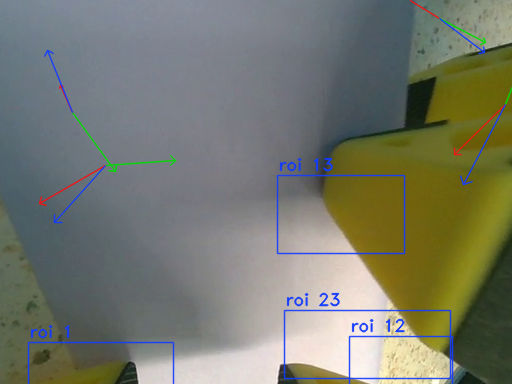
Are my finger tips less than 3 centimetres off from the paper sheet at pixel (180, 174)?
No
